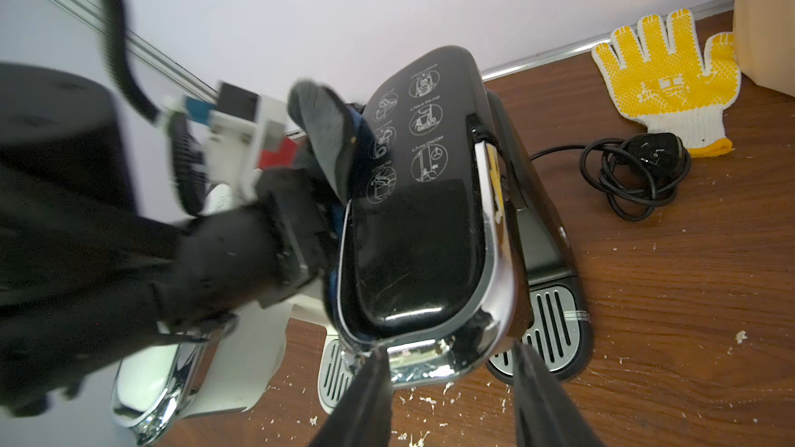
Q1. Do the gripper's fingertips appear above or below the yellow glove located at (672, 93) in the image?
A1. below

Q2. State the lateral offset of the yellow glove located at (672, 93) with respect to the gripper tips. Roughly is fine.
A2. right 27 centimetres

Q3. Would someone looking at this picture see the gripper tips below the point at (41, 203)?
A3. yes

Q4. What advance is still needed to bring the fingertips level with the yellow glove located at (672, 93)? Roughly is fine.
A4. around 31 centimetres

